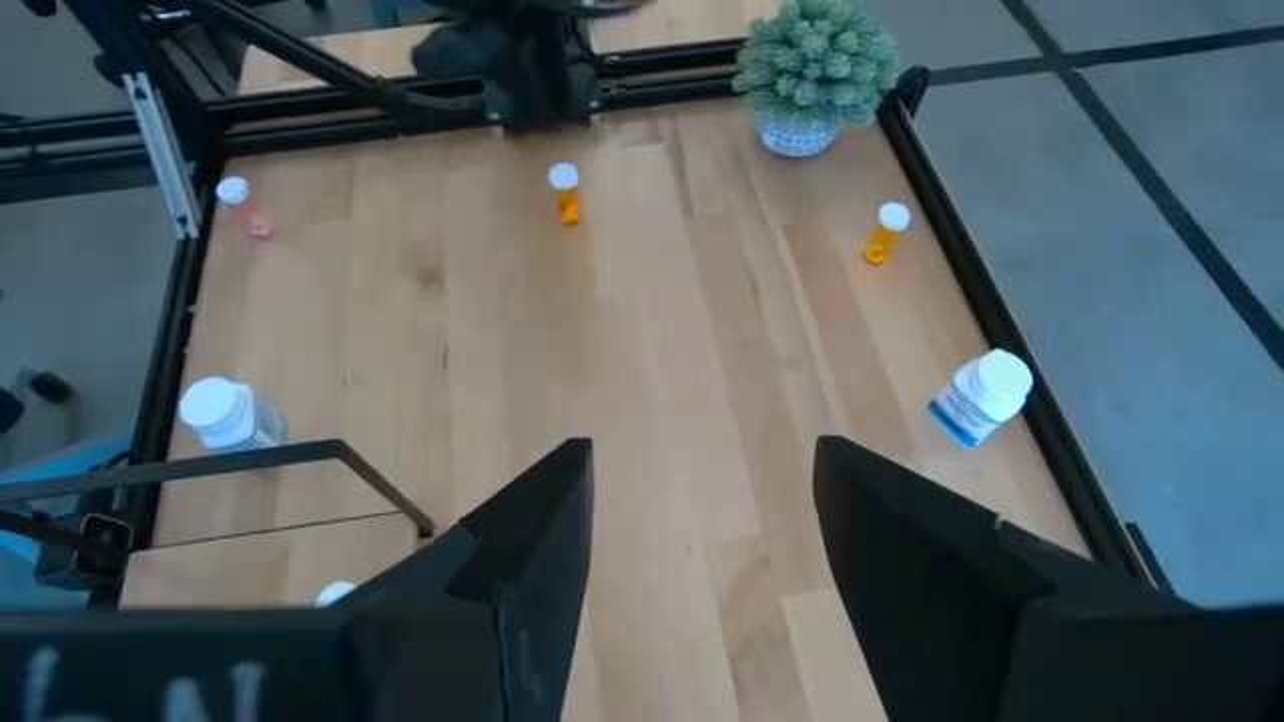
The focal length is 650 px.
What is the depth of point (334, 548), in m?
0.453
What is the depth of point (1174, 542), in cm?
125.4
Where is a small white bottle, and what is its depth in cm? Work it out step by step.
Pixel: (978, 402)
Endpoints: (946, 433), (1020, 359)
Apparent span = sqrt((1020 - 946)^2 + (433 - 359)^2) = 105 px
Physical span ≈ 8.4 cm
Depth = focal length * physical span / apparent span = 650 * 8.4 / 105 = 52.0 cm
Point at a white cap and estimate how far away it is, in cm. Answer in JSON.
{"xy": [893, 213], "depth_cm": 57.2}
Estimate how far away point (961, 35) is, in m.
1.968
